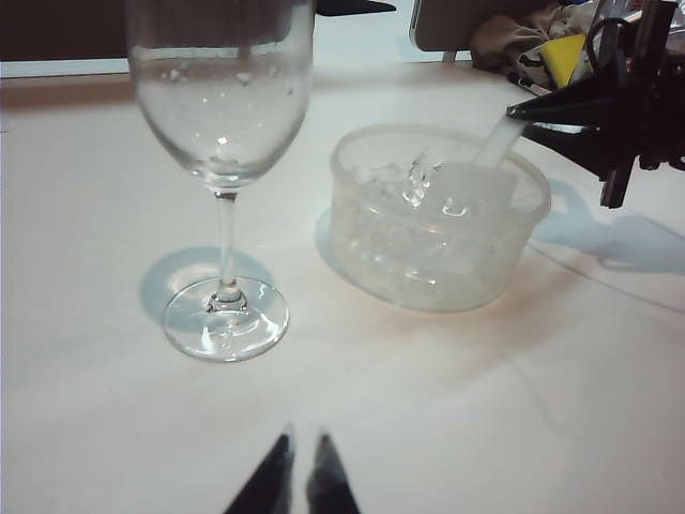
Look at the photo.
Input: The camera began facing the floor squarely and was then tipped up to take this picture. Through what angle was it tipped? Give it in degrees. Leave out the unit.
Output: 54
